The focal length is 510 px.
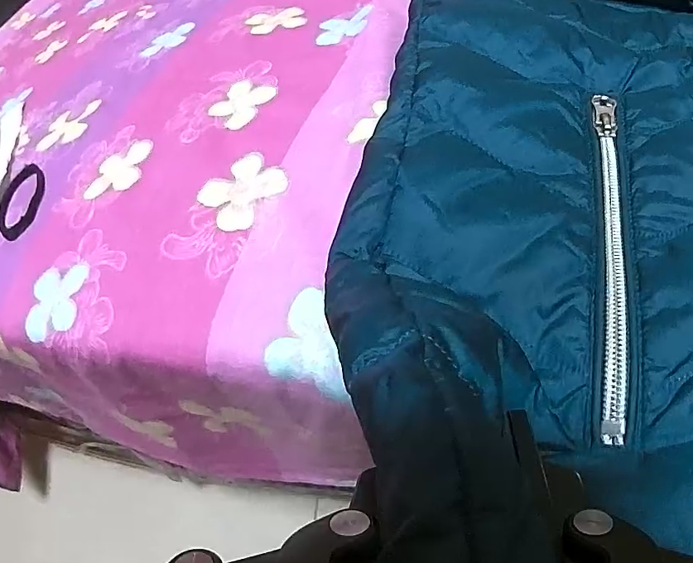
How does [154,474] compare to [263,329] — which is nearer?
[263,329]

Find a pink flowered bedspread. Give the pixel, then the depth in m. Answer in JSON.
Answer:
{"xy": [161, 113], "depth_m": 0.264}

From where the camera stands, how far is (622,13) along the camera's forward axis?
0.22 meters

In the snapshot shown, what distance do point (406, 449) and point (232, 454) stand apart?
17.7 centimetres

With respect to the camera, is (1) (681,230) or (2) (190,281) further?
(2) (190,281)

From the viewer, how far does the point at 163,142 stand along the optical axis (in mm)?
245

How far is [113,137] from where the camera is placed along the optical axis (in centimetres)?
26.3

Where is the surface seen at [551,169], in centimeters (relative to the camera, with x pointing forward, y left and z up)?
(16.6, -7.1, 4.1)

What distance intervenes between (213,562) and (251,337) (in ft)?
0.34

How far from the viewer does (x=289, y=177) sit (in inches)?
8.19

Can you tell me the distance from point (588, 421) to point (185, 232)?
6.54 inches

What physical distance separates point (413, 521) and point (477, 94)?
0.16m

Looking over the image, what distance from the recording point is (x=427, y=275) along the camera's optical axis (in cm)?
15.0

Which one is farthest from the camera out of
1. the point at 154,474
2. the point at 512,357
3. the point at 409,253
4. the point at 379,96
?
the point at 154,474

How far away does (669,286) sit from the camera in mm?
133

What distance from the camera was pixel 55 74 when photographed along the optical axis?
35.4 centimetres

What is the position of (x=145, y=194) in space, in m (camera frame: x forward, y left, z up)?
(0.224, 0.096, 0.040)

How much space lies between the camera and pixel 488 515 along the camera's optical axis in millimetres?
75

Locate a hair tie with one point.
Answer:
[22,202]
